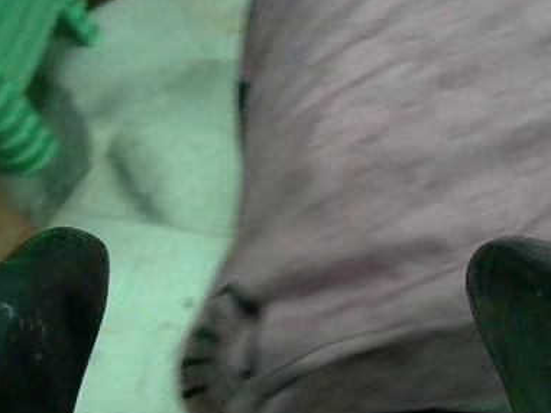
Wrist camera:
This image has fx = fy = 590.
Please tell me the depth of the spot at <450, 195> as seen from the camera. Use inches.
7.0 in.
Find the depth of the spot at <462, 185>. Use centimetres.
17.9 cm.
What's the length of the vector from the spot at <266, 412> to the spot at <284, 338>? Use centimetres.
3.8 cm.
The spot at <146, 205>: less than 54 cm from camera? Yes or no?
No.
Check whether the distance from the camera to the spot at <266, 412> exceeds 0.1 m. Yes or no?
Yes.
